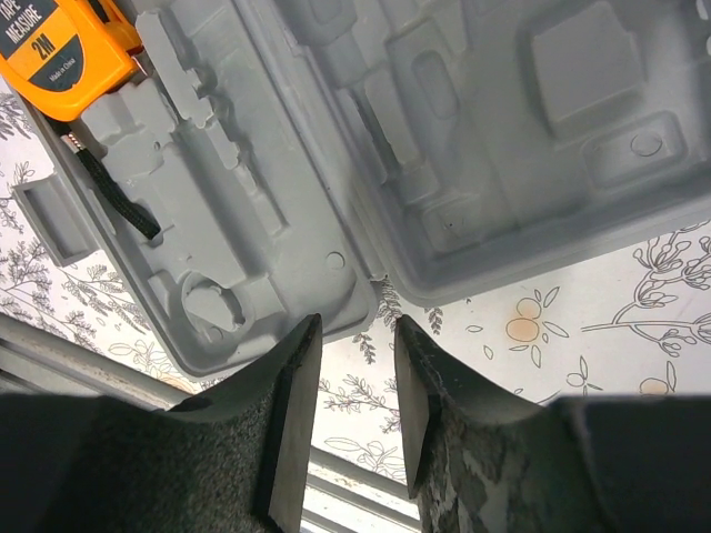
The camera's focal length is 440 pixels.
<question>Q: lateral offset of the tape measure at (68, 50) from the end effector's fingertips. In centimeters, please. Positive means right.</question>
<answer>-11.6</answer>
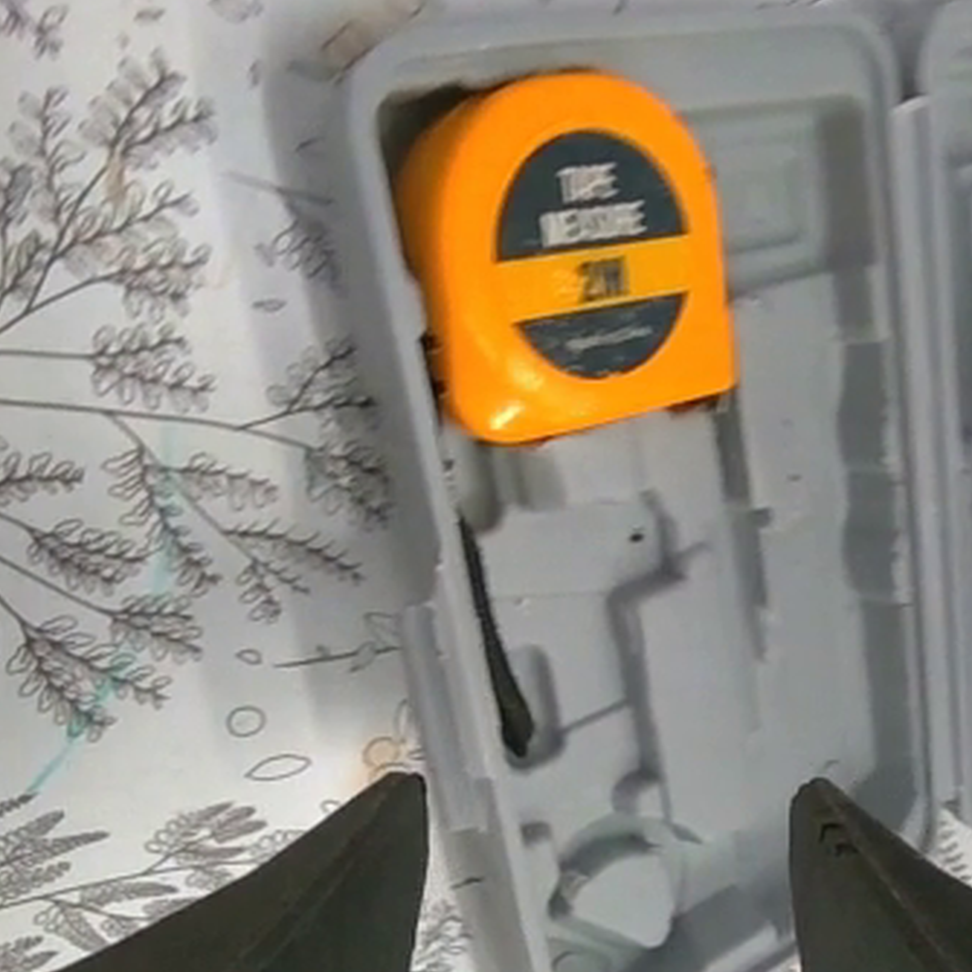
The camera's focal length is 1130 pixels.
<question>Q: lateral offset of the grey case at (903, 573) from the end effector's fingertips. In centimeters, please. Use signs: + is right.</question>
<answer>+6.8</answer>
